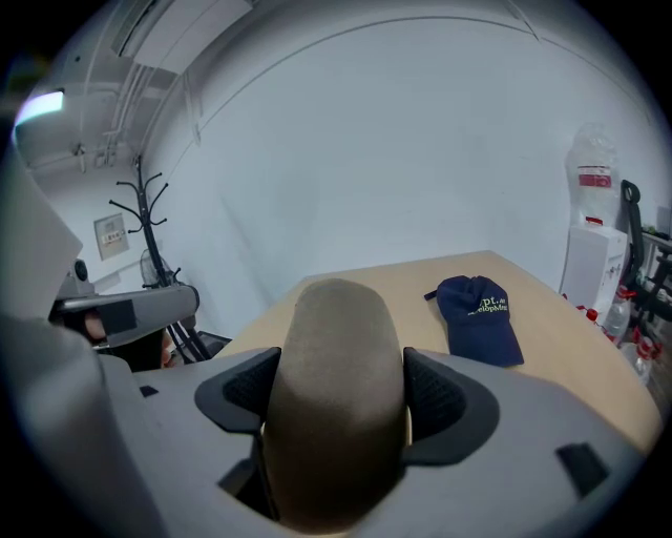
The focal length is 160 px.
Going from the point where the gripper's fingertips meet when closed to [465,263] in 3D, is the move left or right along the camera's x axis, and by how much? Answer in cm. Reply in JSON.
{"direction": "right", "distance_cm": 56.5}

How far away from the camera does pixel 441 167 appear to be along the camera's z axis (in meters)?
0.59

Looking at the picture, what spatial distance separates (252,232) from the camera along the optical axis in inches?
41.51

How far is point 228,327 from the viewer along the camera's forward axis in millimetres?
1700

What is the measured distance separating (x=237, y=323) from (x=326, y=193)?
1.66m

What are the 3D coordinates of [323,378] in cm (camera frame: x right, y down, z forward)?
(-0.7, 5.7, 7.2)

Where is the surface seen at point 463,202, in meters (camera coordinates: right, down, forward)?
(0.600, -0.317, 0.614)

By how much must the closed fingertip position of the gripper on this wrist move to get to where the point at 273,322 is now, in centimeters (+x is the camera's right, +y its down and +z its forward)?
(-23.7, 15.0, 45.6)

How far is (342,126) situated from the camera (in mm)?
658

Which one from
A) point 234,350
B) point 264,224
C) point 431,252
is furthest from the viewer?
point 264,224

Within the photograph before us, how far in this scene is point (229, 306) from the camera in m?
1.51

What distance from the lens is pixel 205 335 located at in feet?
7.08

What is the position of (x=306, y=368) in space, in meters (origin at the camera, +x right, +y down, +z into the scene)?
(-0.018, 0.055, 0.078)

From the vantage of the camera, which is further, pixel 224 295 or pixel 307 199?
pixel 224 295

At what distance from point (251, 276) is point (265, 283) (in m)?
0.15

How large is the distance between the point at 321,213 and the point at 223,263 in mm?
1096

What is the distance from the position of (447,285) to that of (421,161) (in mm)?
607

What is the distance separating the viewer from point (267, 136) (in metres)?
0.78

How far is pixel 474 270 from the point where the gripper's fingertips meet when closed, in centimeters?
67.3

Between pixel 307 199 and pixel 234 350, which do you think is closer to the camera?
pixel 234 350

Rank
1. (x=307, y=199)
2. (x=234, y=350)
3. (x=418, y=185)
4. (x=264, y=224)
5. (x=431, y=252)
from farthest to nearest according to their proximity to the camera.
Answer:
(x=264, y=224)
(x=307, y=199)
(x=431, y=252)
(x=418, y=185)
(x=234, y=350)

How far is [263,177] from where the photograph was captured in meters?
0.88

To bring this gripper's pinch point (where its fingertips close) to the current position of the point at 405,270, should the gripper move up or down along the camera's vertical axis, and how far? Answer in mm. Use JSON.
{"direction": "up", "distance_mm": 43}

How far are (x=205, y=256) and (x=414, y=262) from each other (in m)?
1.85

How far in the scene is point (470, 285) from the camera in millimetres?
308

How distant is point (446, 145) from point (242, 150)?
124.0 centimetres
